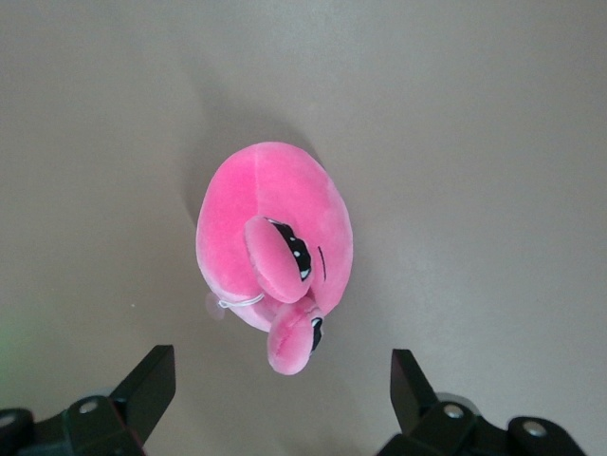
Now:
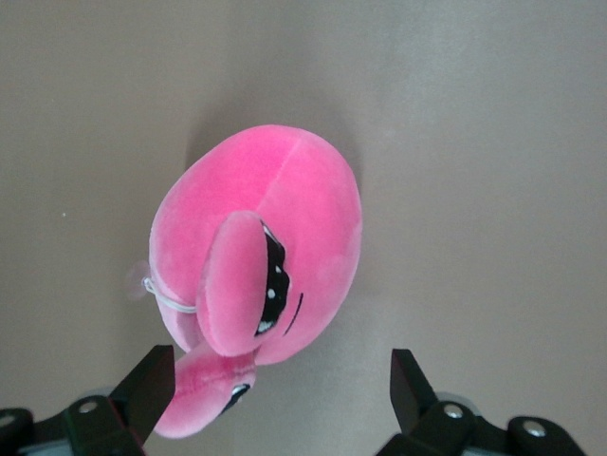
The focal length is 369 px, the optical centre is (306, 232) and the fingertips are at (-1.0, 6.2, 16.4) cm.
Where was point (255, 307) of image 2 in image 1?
[291, 264]
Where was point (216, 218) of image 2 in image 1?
[238, 234]
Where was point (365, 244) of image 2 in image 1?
[343, 191]
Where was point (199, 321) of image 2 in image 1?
[267, 291]
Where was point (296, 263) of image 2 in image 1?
[302, 230]
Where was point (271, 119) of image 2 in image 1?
[229, 150]
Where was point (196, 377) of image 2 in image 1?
[286, 327]
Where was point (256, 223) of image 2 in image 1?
[263, 220]
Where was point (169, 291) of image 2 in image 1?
[238, 296]
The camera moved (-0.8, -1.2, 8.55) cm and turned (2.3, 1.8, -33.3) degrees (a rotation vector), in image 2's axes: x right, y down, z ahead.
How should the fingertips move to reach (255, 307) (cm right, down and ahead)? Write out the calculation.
Same point in image 1: (291, 264)
Lens distortion: small
Without the rotation = (291, 264) rotated by (-2.3, -1.8, 33.3) degrees = (261, 261)
Parallax in y = 261 − 307 = -46 px
Pixels from centre = 261 − 232 = 29 px
Depth = (focal length × move down − pixels from centre × move ahead) / parallax = (369 × (-1.2) − 29 × 8.55) / (-46) = (-442.8 − 247.95) / (-46) = -690.75 / (-46) = 15.0 cm
Right of the camera = (x − centre x) × depth / focal length = (255 − 306) × 15.0 / 369 = -2.1 cm
Down from the camera = (y − centre y) × depth / focal length = (307 − 232) × 15.0 / 369 = 3.0 cm
From the fingertips = (right, down, depth) − fingertips = (-2.1, 3.0, 15.0) − (-1.0, 6.2, 16.4) = (-1.1, -3.2, -1.4) cm
Between the fingers? no
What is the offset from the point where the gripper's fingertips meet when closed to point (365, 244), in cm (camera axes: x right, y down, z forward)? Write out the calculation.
Same point in image 1: (343, 191)
Lens distortion: small, but the shift is too small to rely on once the turn is undone
Depth ≈ 32.9 cm
Right of the camera = (x − centre x) × depth / focal length = (365 − 306) × 32.9 / 369 = 5.3 cm
Down from the camera = (y − centre y) × depth / focal length = (244 − 232) × 32.9 / 369 = 1.1 cm
From the fingertips = (right, down, depth) − fingertips = (5.3, 1.1, 32.9) − (-1.0, 6.2, 16.4) = (6.3, -5.1, 16.5) cm
Between the fingers? no
